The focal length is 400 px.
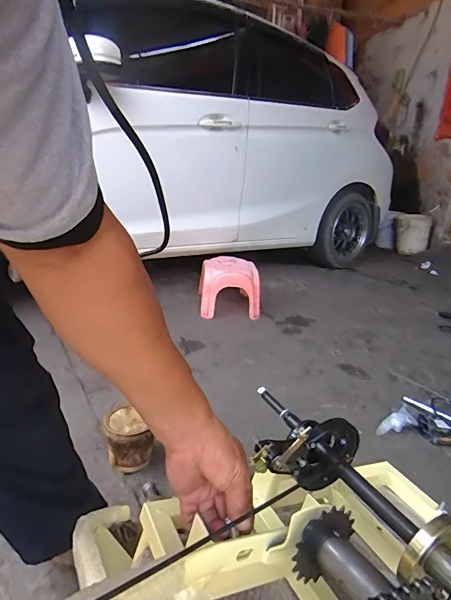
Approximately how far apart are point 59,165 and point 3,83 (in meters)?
0.051

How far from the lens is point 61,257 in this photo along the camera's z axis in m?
0.284

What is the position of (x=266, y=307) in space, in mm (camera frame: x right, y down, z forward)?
(202, 34, 1985)

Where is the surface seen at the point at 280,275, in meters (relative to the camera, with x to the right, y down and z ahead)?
(0.348, -0.159, 2.508)

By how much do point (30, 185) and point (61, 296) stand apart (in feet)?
0.357

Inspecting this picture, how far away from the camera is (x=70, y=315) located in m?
0.312

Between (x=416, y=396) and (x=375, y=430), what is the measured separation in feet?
0.838

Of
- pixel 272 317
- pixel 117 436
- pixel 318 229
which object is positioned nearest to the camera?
pixel 117 436

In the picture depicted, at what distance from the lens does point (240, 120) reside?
1870 millimetres

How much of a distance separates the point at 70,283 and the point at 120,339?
0.201ft

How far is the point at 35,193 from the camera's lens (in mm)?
218

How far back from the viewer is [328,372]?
4.814ft

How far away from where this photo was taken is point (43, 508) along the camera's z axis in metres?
0.616

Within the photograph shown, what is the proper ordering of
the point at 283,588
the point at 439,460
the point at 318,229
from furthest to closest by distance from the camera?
the point at 318,229 > the point at 439,460 > the point at 283,588

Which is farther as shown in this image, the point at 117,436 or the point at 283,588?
the point at 117,436

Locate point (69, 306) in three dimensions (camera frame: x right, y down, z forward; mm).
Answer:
(-119, 5, 307)

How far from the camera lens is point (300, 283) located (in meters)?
2.483

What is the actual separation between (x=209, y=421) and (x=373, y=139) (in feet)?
8.594

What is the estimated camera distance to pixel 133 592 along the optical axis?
0.305m

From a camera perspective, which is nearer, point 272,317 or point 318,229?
point 272,317

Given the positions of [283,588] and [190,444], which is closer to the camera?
[190,444]

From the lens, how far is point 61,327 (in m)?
0.321

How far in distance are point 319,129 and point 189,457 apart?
2291 millimetres
